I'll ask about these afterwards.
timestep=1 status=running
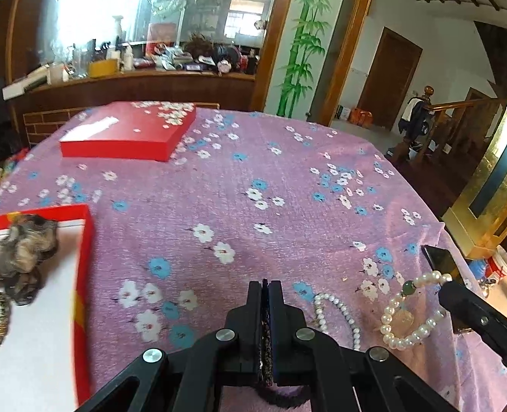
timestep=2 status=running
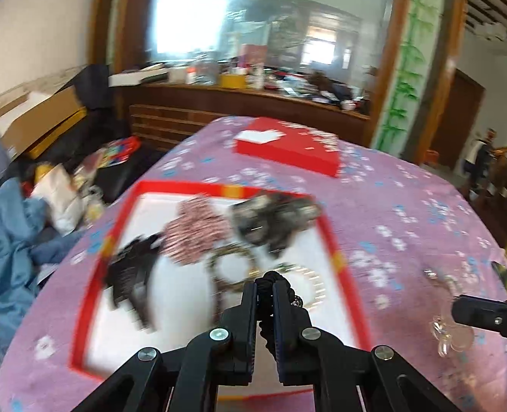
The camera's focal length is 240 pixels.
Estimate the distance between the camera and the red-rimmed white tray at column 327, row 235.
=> About 11 inches
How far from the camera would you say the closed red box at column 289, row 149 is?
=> About 19 inches
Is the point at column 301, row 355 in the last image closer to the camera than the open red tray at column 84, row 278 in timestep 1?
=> Yes
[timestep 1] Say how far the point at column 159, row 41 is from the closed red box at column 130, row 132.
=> About 25 inches
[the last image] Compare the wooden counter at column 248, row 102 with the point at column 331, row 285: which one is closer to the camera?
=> The point at column 331, row 285
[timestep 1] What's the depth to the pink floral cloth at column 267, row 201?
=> About 13 inches
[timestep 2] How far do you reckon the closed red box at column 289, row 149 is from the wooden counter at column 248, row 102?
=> About 18 inches
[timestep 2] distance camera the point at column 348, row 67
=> About 32 inches
